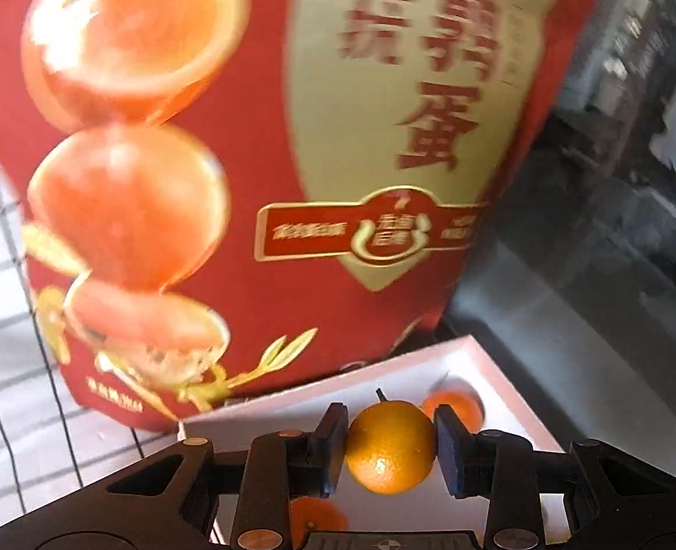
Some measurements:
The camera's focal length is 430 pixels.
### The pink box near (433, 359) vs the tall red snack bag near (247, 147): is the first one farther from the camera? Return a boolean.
True

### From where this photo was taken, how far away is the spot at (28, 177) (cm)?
14 centimetres

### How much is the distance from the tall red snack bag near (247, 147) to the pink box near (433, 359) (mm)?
184 millimetres

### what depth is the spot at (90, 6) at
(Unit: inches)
4 inches

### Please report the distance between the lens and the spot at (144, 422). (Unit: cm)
24 centimetres

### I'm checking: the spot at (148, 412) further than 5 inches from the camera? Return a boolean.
True

